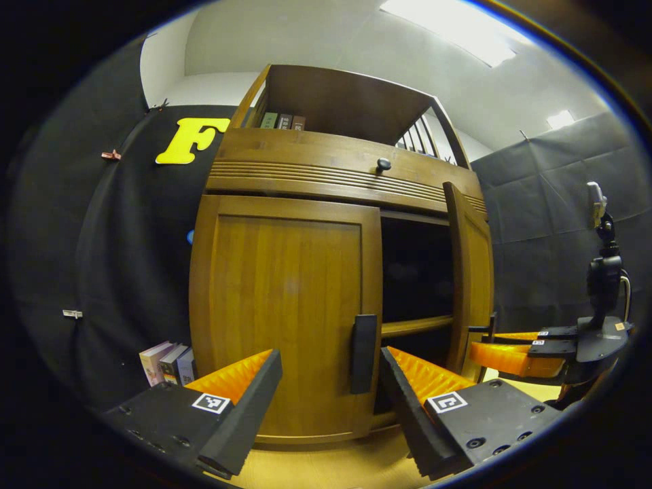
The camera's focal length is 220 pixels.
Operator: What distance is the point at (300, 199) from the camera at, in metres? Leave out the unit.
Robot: 0.320
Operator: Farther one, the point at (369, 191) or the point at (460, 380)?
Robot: point at (369, 191)
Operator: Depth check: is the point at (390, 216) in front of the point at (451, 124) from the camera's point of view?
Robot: Yes
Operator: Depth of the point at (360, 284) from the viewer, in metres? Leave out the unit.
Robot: 0.308
